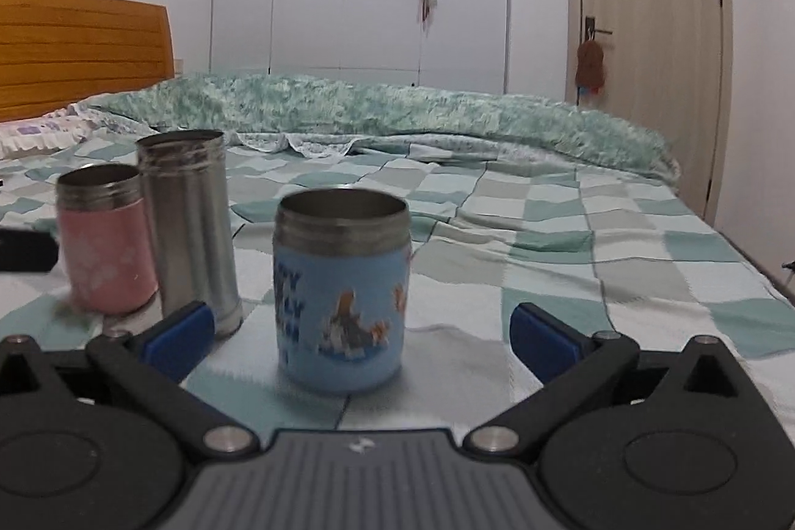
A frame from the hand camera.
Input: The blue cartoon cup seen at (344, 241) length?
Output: 0.127 m
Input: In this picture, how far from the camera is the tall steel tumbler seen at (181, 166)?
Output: 0.275 m
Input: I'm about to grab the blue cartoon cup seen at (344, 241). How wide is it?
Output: 0.075 m
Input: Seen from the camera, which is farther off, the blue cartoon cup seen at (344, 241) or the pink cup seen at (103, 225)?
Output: the pink cup
